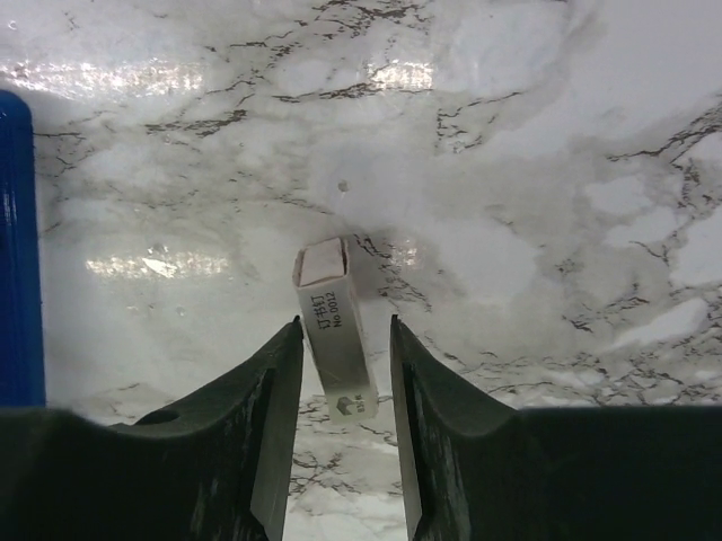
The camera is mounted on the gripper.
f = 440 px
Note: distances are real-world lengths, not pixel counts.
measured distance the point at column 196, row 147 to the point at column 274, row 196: 1.1 inches
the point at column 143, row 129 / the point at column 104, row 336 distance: 3.1 inches
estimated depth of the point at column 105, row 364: 6.6 inches
